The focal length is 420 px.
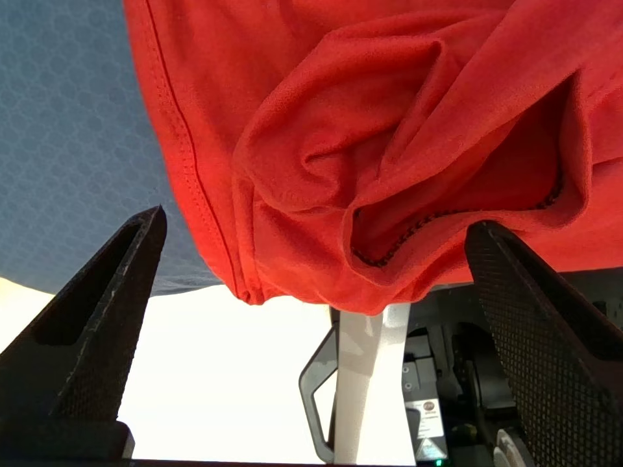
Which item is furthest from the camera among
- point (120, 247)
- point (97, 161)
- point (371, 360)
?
point (371, 360)

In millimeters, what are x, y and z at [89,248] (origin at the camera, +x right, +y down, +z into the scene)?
(-106, 7, 194)

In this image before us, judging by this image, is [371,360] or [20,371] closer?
[20,371]

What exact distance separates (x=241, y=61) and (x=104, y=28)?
0.165 feet

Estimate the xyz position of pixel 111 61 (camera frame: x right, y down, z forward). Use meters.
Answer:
(-0.072, -0.062, 0.146)

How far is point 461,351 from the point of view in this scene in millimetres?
571

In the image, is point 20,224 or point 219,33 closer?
point 219,33

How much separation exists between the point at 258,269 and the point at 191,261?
0.039 meters

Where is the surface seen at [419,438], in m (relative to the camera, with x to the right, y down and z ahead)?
(0.156, 0.299, 0.622)

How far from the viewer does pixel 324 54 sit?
128 mm

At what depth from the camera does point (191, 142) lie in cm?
14.9

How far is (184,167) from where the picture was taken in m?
0.154

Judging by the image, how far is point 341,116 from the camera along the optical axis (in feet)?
0.459

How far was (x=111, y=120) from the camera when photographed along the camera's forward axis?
15.5 centimetres

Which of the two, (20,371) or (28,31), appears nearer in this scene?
(20,371)

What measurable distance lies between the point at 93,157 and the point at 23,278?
4.60 inches

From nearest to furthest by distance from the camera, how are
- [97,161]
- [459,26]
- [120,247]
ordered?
[120,247] → [459,26] → [97,161]

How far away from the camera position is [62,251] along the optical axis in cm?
19.7

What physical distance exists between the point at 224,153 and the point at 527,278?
10.5 centimetres

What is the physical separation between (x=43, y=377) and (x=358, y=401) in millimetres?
549

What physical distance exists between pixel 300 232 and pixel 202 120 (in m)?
0.054

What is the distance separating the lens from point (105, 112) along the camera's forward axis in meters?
0.154

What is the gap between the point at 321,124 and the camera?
0.459 ft
